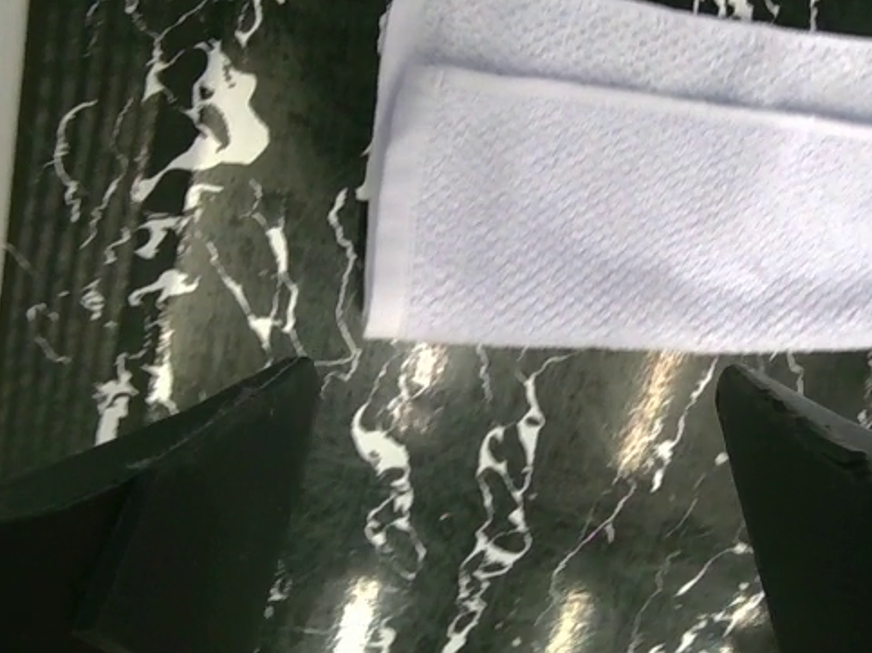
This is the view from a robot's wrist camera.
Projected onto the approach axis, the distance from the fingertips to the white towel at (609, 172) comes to 120 millimetres.
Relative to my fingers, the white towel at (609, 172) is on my right.
